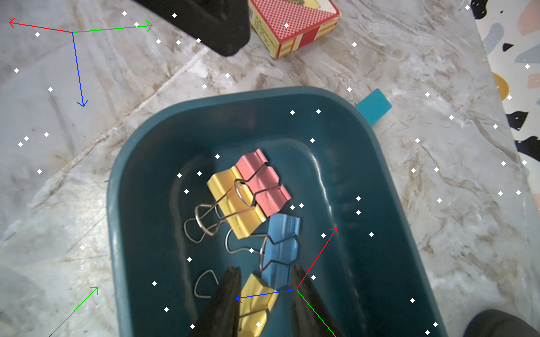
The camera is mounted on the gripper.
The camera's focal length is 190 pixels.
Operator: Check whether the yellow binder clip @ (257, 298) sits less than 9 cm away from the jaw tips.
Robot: yes
